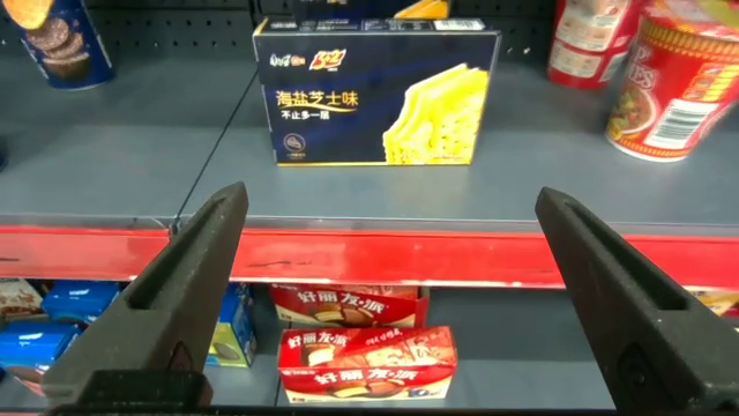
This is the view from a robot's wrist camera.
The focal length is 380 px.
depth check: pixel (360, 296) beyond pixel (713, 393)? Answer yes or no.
yes
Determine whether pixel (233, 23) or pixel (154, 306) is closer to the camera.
pixel (154, 306)
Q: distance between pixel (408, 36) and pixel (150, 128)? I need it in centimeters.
26.3
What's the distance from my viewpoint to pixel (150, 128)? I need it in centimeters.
36.7
